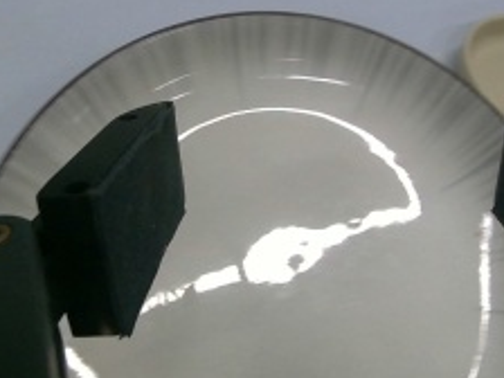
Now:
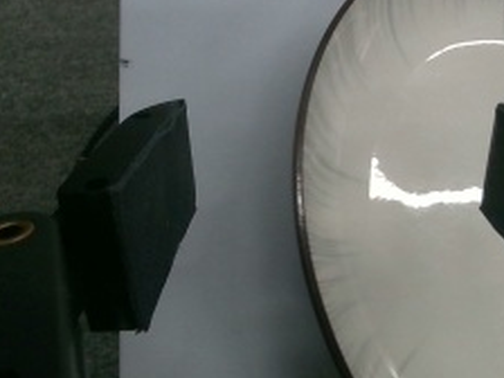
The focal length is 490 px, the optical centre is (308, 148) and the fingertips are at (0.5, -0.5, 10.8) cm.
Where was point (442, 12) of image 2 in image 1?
[170, 97]
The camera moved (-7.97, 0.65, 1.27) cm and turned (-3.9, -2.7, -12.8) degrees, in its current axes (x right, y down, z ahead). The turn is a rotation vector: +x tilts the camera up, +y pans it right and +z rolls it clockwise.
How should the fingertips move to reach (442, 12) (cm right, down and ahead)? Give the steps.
In image 1: (170, 97)
Lens distortion: small
Corrected for the turn = (170, 97) rotated by (3.9, 2.7, 12.8) degrees = (211, 37)
Parallax in x = 211 − 442 = -231 px
Pixels from centre = 211 − 308 = -97 px
Depth = (focal length × move right − pixels from centre × move ahead) / parallax = (490 × (-7.97) − (-97) × 1.27) / (-231) = (-3905.3 − (-123.19)) / (-231) = -3782.11 / (-231) = 16.4 cm
Right of the camera = (x − centre x) × depth / focal length = (442 − 308) × 16.4 / 490 = 4.5 cm
Down from the camera = (y − centre y) × depth / focal length = (12 − 148) × 16.4 / 490 = -4.6 cm
From the fingertips = (right, down, depth) − fingertips = (4.5, -4.6, 16.4) − (0.5, -0.5, 10.8) = (4.0, -4.1, 5.6) cm
Between the fingers? no
